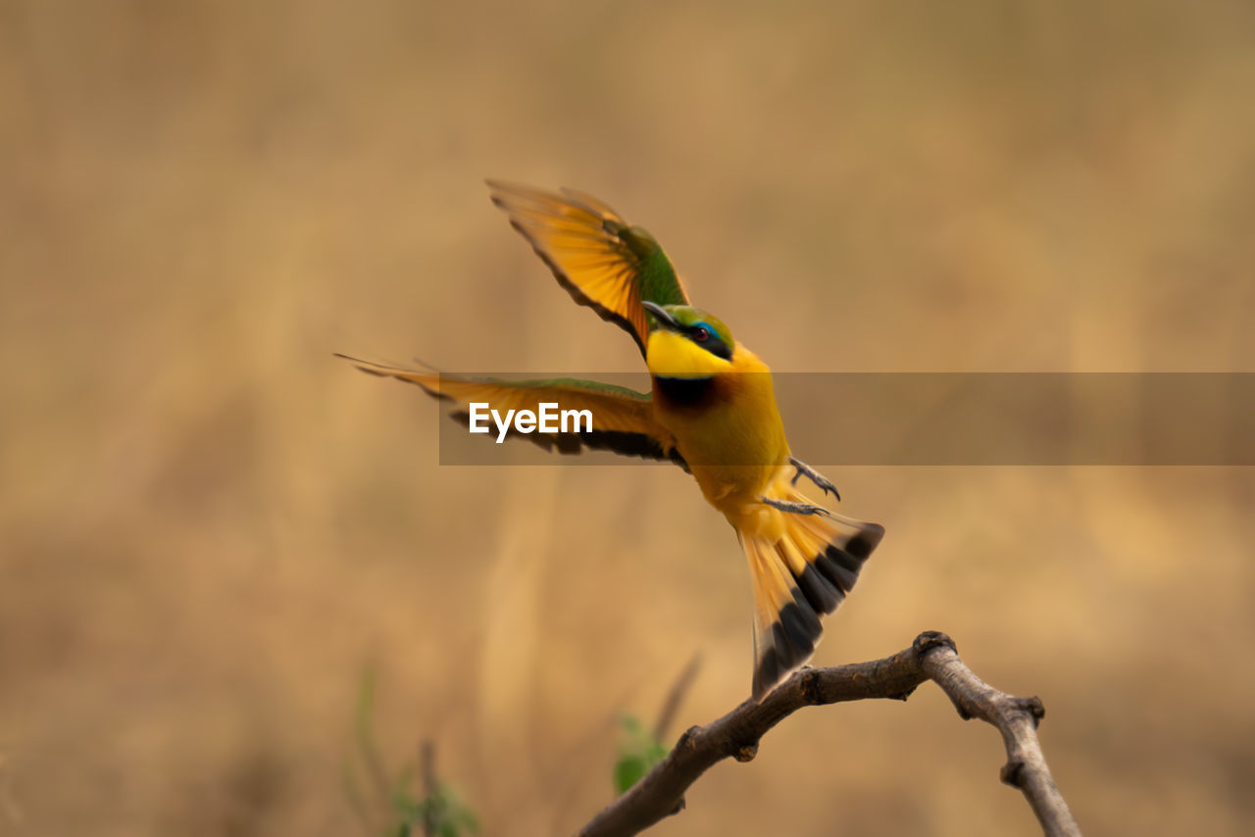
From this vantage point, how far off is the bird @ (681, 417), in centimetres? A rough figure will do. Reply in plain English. I'd say 35 cm.
